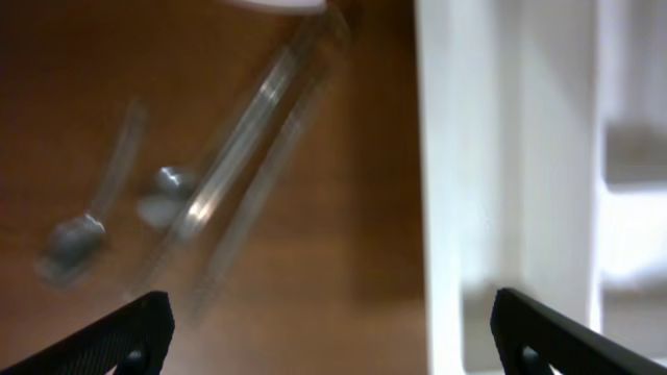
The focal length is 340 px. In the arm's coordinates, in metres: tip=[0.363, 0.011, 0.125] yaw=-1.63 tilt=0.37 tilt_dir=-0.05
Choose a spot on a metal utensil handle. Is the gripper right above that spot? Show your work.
Metal utensil handle: pixel (132, 129)
Spot straight below the gripper: (335, 221)
Gap right in the image ≈ -0.134 m
Gap up in the image ≈ 0.060 m
Image right, in the arm's axes = (cos(yaw), sin(yaw)) = (cos(-1.63), sin(-1.63)) = (-0.059, -0.998)
Image up, in the arm's axes = (-sin(yaw), cos(yaw)) = (0.998, -0.059)
Move = gap right × image right + gap up × image up = -0.134 × (-0.059, -0.998) + 0.060 × (0.998, -0.059) = (0.068, 0.130) m
Goal = tip + move = (0.363, 0.011) + (0.068, 0.130) = (0.431, 0.141) m
Length of the move = √(0.068² + 0.130²) = 0.147 m
Lined up (within 0.02 m)? 0.147 ≥ 0.02, so no
